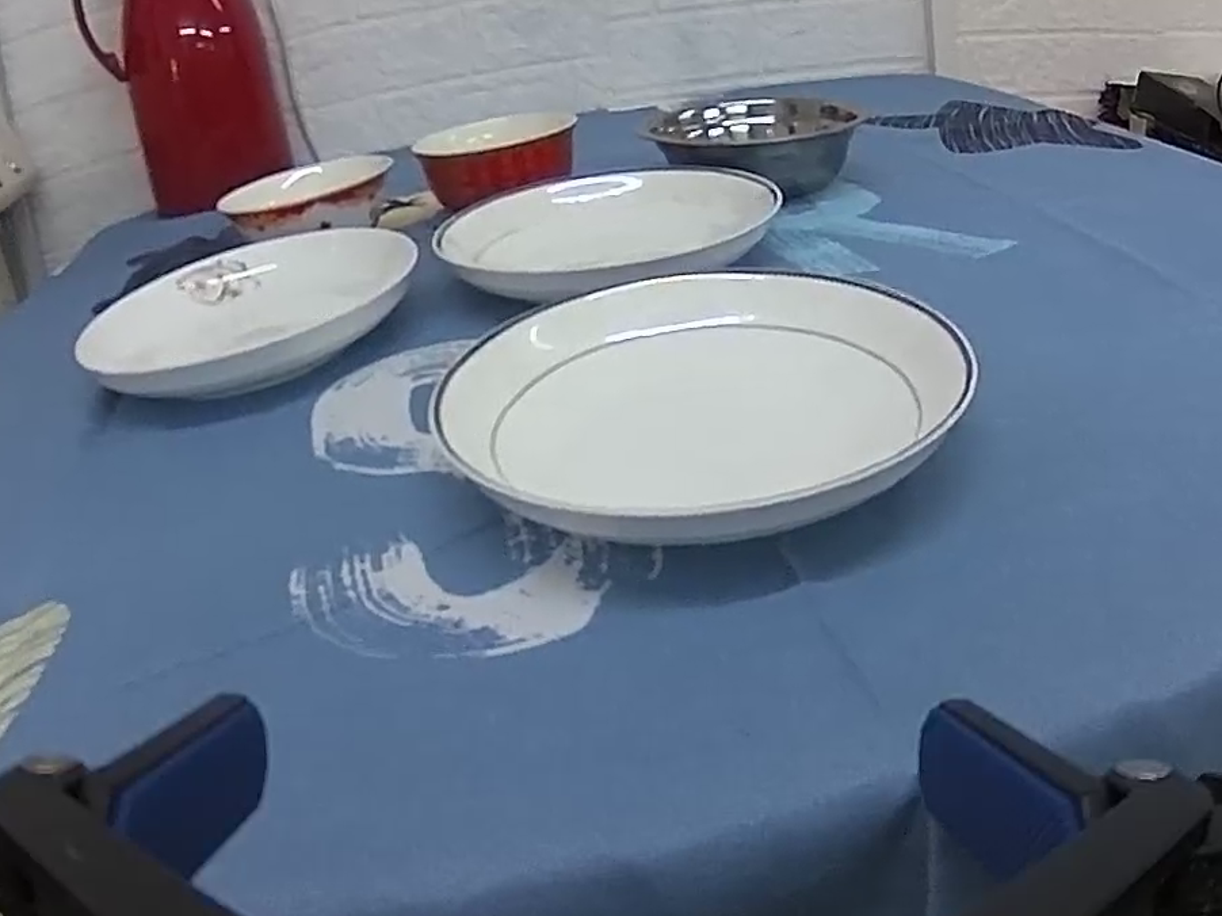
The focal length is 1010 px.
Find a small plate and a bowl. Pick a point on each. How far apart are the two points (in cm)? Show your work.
Small plate: pixel (575, 236), depth ≈ 55.0 cm
Bowl: pixel (470, 163), depth ≈ 59.3 cm
Gap in the image plane ≈ 8.7 cm
Depth gap = 59.3 - 55.0 = 4.3 cm
Straight-line distance = √(gap in the image plane² + depth gap²) = √(8.7² + 4.3²) = 9.7 cm
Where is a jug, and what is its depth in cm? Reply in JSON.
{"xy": [191, 58], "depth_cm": 78.1}
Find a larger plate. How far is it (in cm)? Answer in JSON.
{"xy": [710, 408], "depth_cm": 35.4}
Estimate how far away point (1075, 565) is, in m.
0.259
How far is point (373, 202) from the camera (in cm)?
59.2
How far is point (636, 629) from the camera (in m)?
0.265
